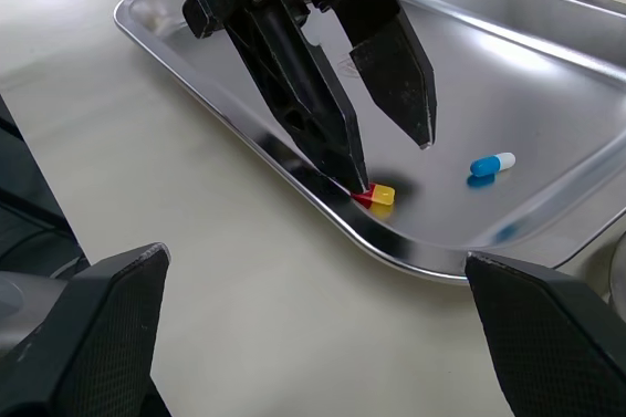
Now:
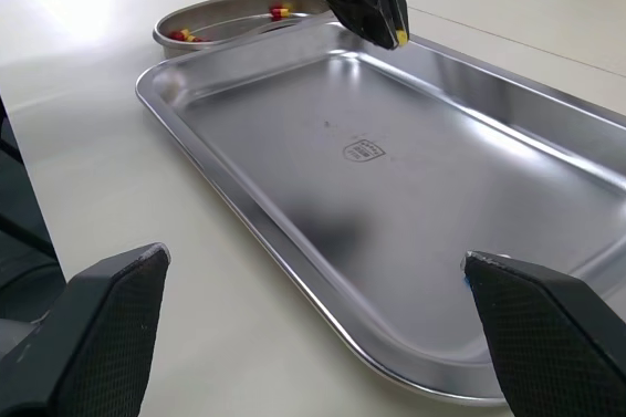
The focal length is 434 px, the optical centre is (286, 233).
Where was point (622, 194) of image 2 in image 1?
[625, 87]
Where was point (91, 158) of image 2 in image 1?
[76, 94]
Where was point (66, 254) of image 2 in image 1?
[62, 186]
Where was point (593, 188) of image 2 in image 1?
[597, 85]
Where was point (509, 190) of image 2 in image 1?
[510, 93]
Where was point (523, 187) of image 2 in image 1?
[525, 89]
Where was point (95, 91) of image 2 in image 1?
[73, 28]
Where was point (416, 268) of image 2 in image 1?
[419, 171]
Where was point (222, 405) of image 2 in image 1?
[233, 311]
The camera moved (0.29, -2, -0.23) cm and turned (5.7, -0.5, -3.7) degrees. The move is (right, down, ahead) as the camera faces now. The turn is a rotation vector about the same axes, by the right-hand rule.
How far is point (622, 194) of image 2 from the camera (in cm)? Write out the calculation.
Same point in image 1: (625, 87)
Lens distortion: small
Without the rotation = (625, 87) rotated by (-5.7, 0.5, 3.7) degrees = (630, 154)
Disparity in y = 154 - 194 = -40 px
Pixels from centre = 154 - 233 = -79 px
Depth = (focal length * move down - pixels from centre * move ahead) / disparity = (434 * (-2) - (-79) * (-0.23)) / (-40) = (-868 - 18.17) / (-40) = -886.17 / (-40) = 22.2 cm
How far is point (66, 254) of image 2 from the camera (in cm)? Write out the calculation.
Same point in image 1: (62, 186)
Lens distortion: small
Without the rotation = (62, 186) rotated by (-5.7, 0.5, 3.7) degrees = (70, 215)
Disparity in y = 215 - 254 = -39 px
Pixels from centre = 215 - 233 = -18 px
Depth = (focal length * move down - pixels from centre * move ahead) / disparity = (434 * (-2) - (-18) * (-0.23)) / (-39) = (-868 - 4.14) / (-39) = -872.14 / (-39) = 22.4 cm
